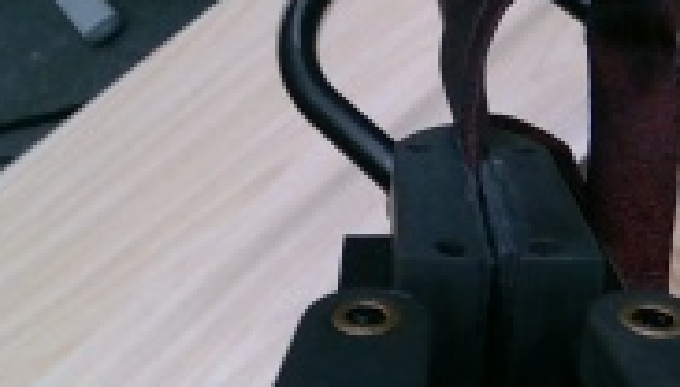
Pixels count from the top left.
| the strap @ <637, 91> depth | 124 millimetres. |
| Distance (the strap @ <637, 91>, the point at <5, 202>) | 368 millimetres. |
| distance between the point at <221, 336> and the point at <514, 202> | 267 millimetres. |
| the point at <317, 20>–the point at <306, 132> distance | 232 millimetres. |
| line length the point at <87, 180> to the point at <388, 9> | 174 millimetres. |
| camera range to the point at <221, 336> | 346 millimetres. |
